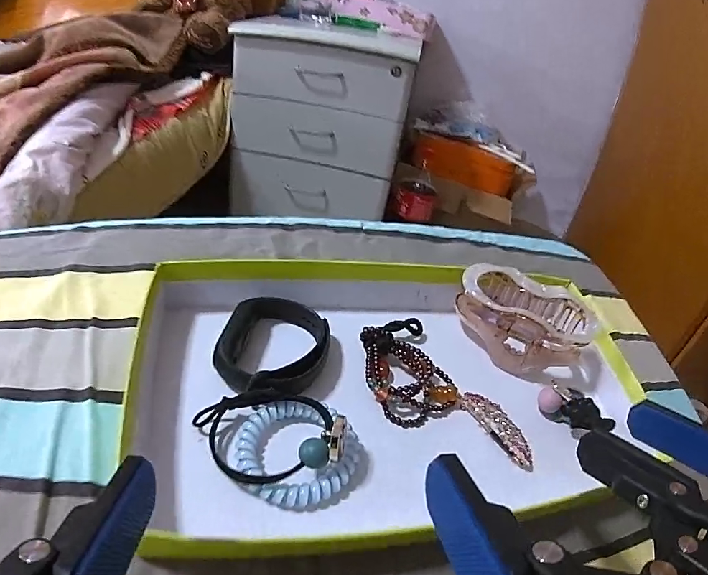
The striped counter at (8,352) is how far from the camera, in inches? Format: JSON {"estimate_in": 7.5}
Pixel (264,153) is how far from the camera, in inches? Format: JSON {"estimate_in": 38.8}
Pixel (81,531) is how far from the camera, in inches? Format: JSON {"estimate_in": 2.6}
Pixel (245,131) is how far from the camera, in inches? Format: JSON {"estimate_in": 37.6}
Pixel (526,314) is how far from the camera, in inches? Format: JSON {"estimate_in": 9.2}
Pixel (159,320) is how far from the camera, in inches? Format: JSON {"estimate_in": 8.5}
